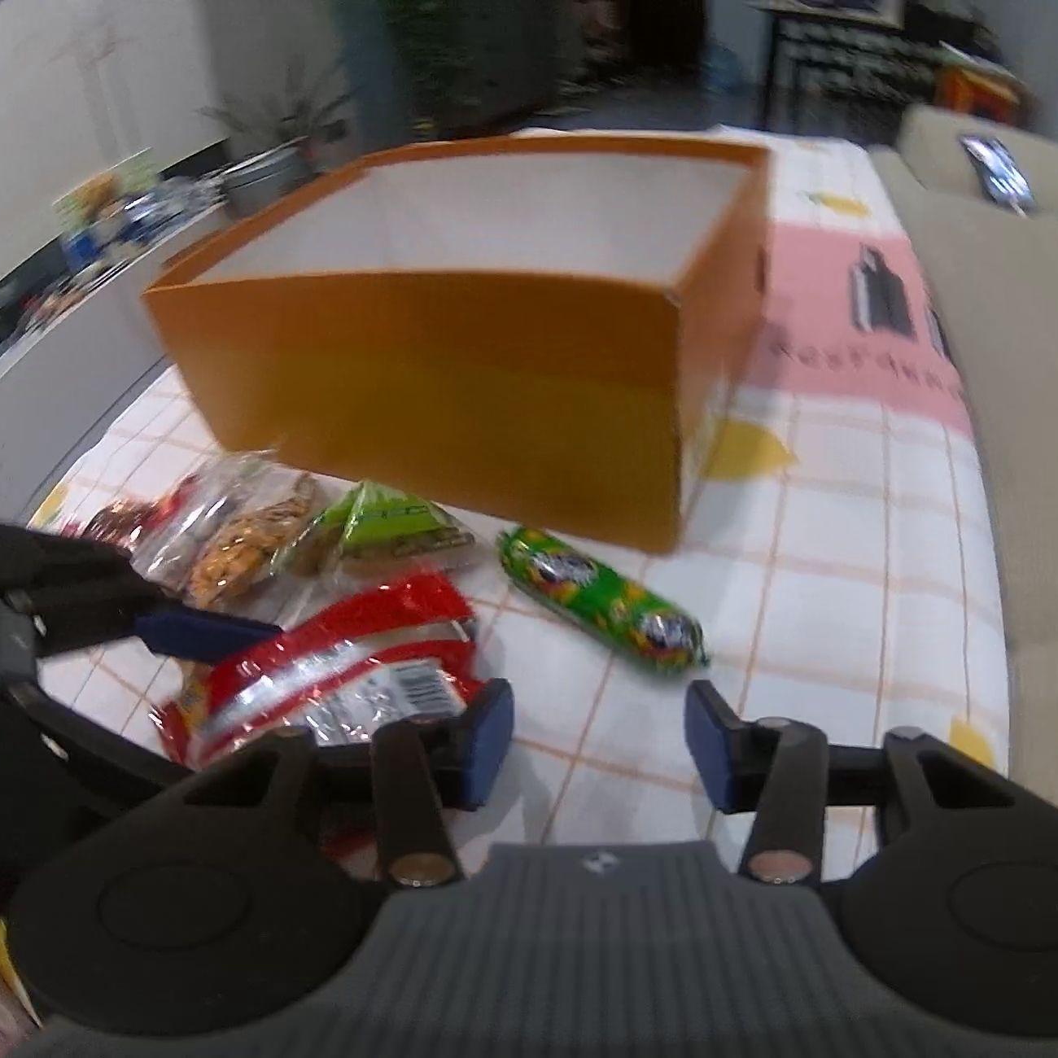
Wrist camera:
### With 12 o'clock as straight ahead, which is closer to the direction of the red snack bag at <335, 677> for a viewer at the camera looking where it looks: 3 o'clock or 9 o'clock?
9 o'clock

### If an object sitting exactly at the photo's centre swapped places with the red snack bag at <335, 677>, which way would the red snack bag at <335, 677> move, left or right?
right

